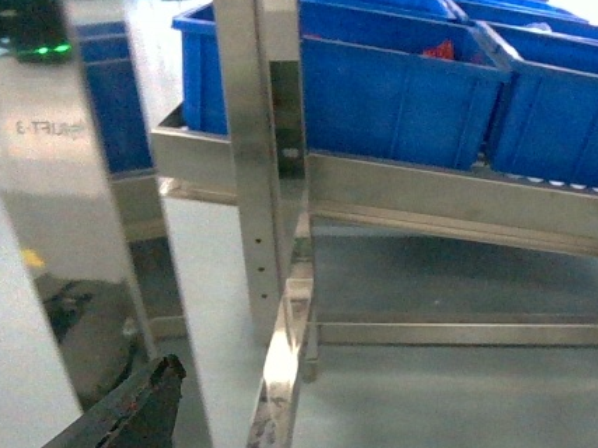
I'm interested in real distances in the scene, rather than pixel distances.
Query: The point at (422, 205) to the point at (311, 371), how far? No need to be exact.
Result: ~31 cm
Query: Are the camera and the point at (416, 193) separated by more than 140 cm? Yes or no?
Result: No
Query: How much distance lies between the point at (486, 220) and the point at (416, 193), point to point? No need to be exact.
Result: ~12 cm
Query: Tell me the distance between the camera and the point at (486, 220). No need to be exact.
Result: ~84 cm
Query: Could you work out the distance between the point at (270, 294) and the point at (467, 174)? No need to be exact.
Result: ~35 cm
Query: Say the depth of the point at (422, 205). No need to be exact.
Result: ~84 cm
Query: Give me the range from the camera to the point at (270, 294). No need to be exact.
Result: ~86 cm
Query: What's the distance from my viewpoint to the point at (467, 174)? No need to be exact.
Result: ~81 cm
